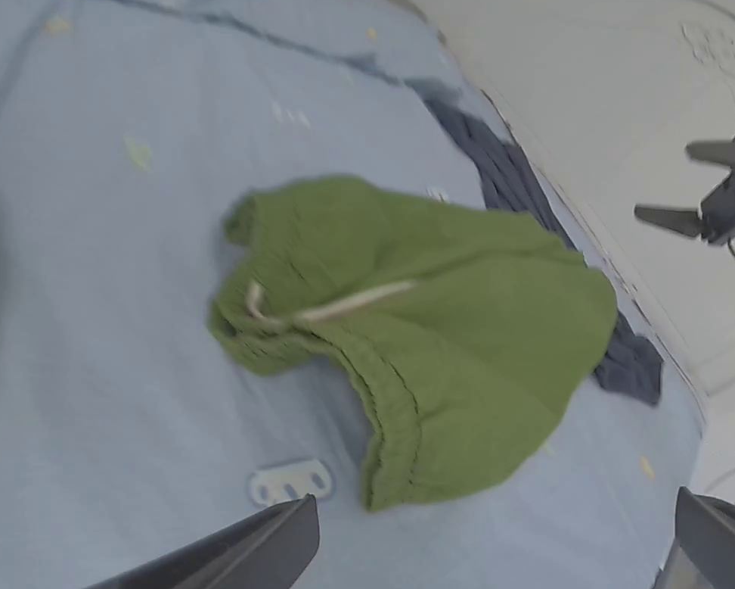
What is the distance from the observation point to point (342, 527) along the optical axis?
22.5 centimetres

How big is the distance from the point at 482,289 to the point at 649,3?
1024 millimetres

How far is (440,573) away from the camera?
22.6 cm

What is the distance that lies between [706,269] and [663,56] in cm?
55.7

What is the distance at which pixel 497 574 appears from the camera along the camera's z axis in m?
0.239

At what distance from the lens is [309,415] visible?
26.4 centimetres

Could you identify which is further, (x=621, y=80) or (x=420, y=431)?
(x=621, y=80)

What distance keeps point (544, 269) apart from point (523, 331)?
7.9cm

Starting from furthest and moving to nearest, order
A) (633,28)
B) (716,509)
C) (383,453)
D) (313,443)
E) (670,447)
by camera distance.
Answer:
(633,28) > (670,447) > (313,443) > (383,453) > (716,509)

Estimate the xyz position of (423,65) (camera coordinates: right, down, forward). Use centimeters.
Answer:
(9.4, -48.5, 76.8)

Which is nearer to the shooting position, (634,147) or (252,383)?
(252,383)

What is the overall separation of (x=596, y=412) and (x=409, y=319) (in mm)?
305

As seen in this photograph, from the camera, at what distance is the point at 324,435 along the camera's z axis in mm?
260

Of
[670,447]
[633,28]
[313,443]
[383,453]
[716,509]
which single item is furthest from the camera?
[633,28]

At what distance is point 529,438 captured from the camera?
0.306 metres

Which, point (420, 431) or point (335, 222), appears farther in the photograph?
point (335, 222)

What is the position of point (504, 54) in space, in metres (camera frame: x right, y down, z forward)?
(0.388, -0.775, 1.085)

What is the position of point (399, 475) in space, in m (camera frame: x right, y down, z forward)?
(0.016, 0.113, 0.235)

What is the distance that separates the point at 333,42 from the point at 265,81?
231 millimetres

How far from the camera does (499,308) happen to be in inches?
14.80

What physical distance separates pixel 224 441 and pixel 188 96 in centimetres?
35.3

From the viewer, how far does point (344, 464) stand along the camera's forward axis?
0.830 ft

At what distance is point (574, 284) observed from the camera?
44.1cm
